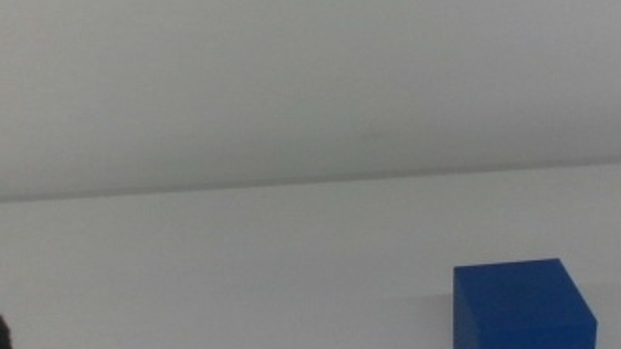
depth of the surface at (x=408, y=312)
17.9 in or so.
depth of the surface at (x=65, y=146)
24.7 in or so.
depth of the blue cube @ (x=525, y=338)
14.0 in or so.
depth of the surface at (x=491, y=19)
23.4 in or so.
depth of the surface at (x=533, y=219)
21.0 in or so.
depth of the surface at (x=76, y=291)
19.4 in or so.
